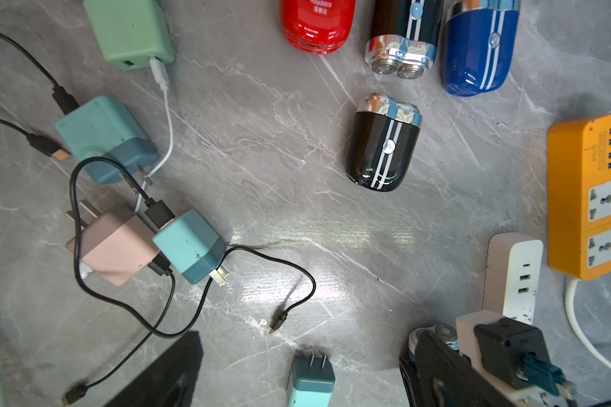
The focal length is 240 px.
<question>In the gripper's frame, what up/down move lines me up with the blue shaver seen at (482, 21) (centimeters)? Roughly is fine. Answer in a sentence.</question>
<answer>The TCP, moving up or down in the gripper's frame to center on the blue shaver seen at (482, 21), needs to go 13 cm up.</answer>
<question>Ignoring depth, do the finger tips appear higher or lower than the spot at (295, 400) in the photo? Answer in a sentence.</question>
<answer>The finger tips are higher in the photo.</answer>
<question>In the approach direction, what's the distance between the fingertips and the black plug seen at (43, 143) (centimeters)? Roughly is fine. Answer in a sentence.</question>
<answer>The black plug seen at (43, 143) lies ahead of the gripper tips, along the gripper axis, by 11 cm.</answer>
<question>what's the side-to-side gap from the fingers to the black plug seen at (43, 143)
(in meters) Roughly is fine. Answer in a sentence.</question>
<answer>Taken left-right from the claw, the black plug seen at (43, 143) is located 0.20 m left.</answer>
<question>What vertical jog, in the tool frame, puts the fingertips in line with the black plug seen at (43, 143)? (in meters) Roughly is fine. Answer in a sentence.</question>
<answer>In the tool frame, the vertical correction needed to align with the black plug seen at (43, 143) is 0.05 m up.</answer>
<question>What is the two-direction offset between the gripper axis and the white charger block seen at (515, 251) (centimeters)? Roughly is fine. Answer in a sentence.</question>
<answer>Aligning the claw with the white charger block seen at (515, 251) in the end effector's frame takes 21 cm right and 6 cm down.</answer>
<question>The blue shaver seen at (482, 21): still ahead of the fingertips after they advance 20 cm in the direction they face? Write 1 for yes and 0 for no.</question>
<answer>0</answer>
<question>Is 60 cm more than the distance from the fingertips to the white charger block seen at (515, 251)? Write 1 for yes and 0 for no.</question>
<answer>1</answer>
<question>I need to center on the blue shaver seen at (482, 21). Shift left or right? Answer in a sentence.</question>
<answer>For alignment with the blue shaver seen at (482, 21), the direction of travel is right.</answer>
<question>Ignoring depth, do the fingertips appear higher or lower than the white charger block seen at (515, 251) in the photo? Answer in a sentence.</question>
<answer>The fingertips are lower in the photo.</answer>
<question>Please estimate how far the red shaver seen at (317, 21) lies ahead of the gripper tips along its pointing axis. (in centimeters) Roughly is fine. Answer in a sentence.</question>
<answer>In the pointing direction, the distance still to close between the jaws and the red shaver seen at (317, 21) is 14 cm.</answer>
